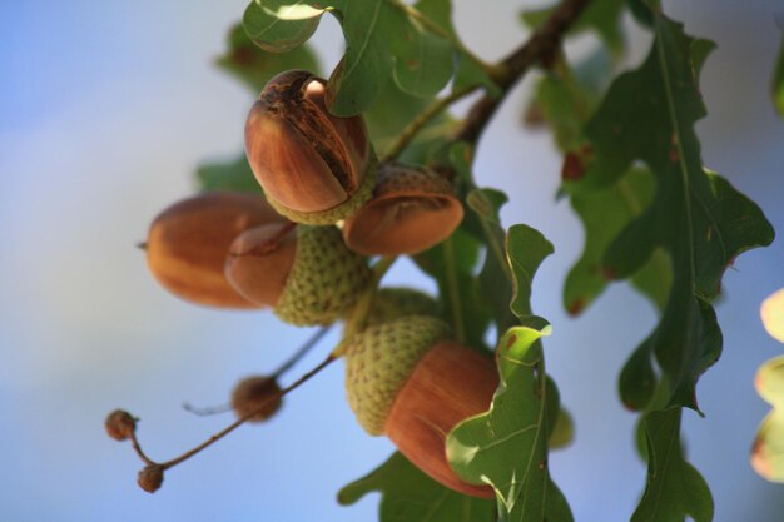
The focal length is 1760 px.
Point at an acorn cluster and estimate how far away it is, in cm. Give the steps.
Pixel: (330, 269)
Endpoints: (247, 123), (487, 495)
Apparent span = √((487 - 247)² + (495 - 123)²) = 443 px
True span ≈ 6.0 cm
Depth = focal length · true span / apparent span = 1760 · 6.0 / 443 = 23.8 cm
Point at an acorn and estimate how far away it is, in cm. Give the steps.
Pixel: (418, 389)
Endpoints: (377, 324), (486, 497)
Apparent span = √((486 - 377)² + (497 - 324)²) = 204 px
True span ≈ 2.7 cm
Depth = focal length · true span / apparent span = 1760 · 2.7 / 204 = 23.3 cm
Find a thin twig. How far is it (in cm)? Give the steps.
Pixel: (234, 424)
Endpoints: (149, 465), (335, 357)
Apparent span = √((335 - 149)² + (465 - 357)²) = 215 px
True span ≈ 2.8 cm
Depth = focal length · true span / apparent span = 1760 · 2.8 / 215 = 22.9 cm
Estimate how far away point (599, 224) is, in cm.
31.6
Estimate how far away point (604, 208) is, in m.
0.317
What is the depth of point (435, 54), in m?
0.245
